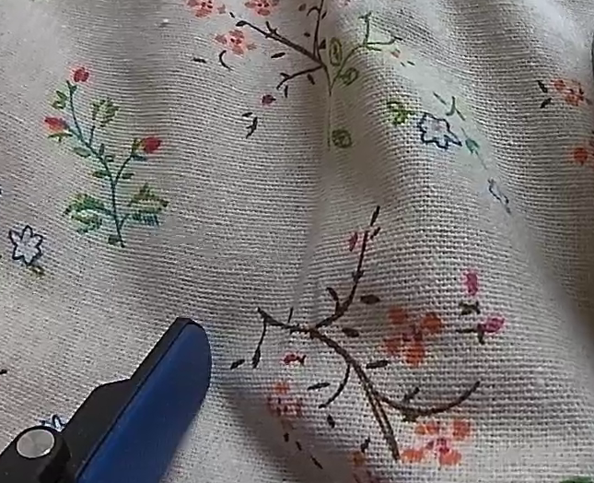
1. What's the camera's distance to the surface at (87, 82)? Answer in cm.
14.7 cm
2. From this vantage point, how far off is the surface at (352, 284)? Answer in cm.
10.7 cm
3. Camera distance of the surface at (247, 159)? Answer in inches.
5.3 in
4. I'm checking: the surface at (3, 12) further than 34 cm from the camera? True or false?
false
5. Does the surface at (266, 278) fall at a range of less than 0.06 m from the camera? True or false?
false
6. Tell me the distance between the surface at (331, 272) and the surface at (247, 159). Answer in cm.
3.8 cm
